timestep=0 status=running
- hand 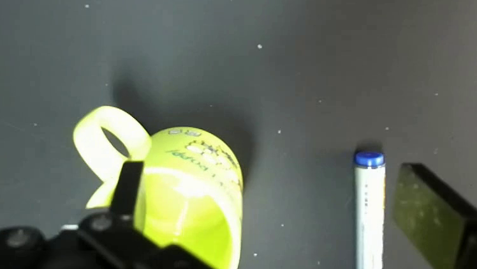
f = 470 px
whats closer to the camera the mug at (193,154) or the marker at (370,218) The mug
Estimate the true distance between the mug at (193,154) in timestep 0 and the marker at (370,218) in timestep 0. 13 centimetres
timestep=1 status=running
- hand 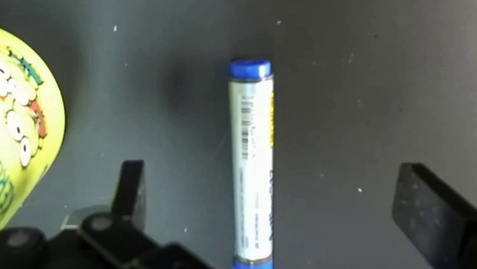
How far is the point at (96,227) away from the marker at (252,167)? 10 centimetres
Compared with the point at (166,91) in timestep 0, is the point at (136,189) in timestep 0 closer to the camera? Yes
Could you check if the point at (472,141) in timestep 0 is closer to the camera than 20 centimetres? No
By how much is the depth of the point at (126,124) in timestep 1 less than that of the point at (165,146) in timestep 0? 6 centimetres
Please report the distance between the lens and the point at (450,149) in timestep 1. 23 centimetres
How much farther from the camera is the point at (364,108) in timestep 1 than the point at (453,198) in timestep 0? 8 centimetres
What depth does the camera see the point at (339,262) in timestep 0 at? 35 centimetres
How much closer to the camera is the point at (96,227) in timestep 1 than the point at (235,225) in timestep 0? 13 centimetres
